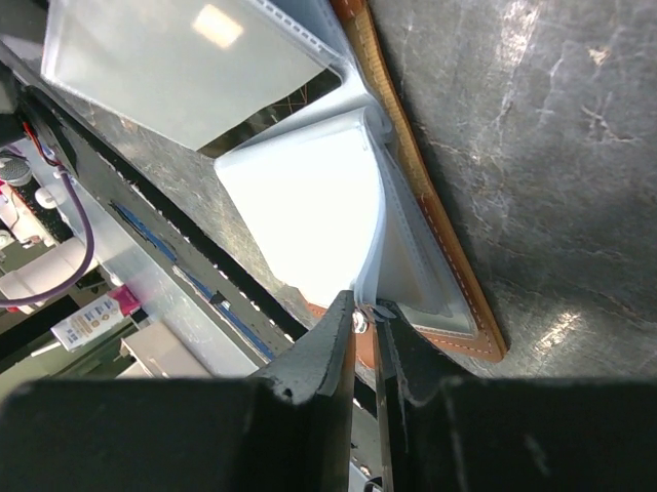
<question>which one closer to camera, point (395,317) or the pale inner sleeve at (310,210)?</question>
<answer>point (395,317)</answer>
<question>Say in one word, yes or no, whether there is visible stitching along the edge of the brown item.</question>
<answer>Yes</answer>
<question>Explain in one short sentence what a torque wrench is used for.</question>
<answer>A torque wrench is used to tighten bolts or nuts to a specific torque.</answer>
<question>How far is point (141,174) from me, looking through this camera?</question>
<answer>343 millimetres</answer>
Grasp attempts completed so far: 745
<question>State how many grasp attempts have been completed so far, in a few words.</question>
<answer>745 grasp attempts</answer>
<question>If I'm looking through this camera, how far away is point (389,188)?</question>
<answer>110 millimetres</answer>
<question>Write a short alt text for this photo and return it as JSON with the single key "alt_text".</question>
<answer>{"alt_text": "Dark gripper jaws at an open brown-edged holder with clear plastic sleeves on a mottled grey surface"}</answer>
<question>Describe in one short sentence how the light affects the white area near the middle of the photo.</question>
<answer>The white area is overexposed, so most of its detail is washed out.</answer>
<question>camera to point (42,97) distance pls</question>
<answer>403 millimetres</answer>
